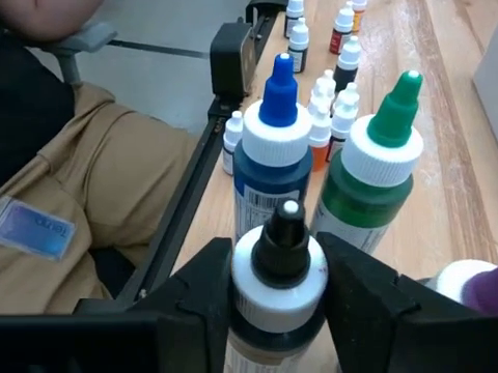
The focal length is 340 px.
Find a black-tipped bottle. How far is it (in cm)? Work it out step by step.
Position in the image: (279, 263)
Edges: (234, 284), (323, 288)
Span in the image = √((323 − 234)² + (288 − 284)²) = 89 px
Physical span ≈ 2.3 cm
Distance from the camera = focal length × physical span ÷ span in the image = 340 × 2.3 ÷ 89 = 8.8 cm
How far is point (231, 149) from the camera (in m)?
0.22
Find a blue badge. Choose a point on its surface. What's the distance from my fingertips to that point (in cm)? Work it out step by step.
Where the fingertips would meet: at (275, 245), depth ≈ 10.9 cm
Blue badge: at (21, 228), depth ≈ 44.9 cm
Ahead = object depth − fingertip depth = 44.9 − 10.9 = 34.0 cm
Right of the fingertips ≈ -30.7 cm
Down from the fingertips ≈ 3.6 cm
Straight-line distance = √(ahead² + right² + down²) = √(34.0² + (-30.7)² + 3.6²) = 46.0 cm
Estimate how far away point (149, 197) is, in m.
0.53
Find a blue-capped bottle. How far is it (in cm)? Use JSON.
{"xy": [274, 155], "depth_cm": 12.9}
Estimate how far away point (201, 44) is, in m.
1.98
